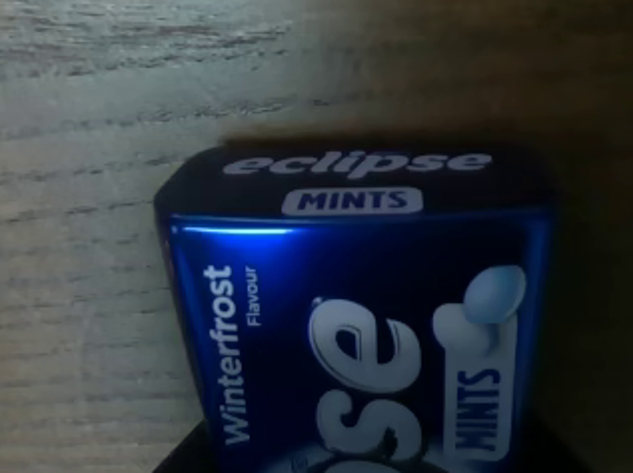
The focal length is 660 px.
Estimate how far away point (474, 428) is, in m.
0.065
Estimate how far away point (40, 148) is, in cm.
8.0
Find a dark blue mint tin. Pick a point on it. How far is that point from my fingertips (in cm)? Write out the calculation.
Where the fingertips would meet: pixel (391, 410), depth ≈ 9.9 cm
Dark blue mint tin: pixel (360, 254), depth ≈ 6.0 cm
Ahead = object depth − fingertip depth = 6.0 − 9.9 = -3.9 cm
Right of the fingertips ≈ -0.3 cm
Down from the fingertips ≈ -2.6 cm
Straight-line distance = √(ahead² + right² + down²) = √((-3.9)² + (-0.3)² + (-2.6)²) = 4.7 cm
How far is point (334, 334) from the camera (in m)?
0.062
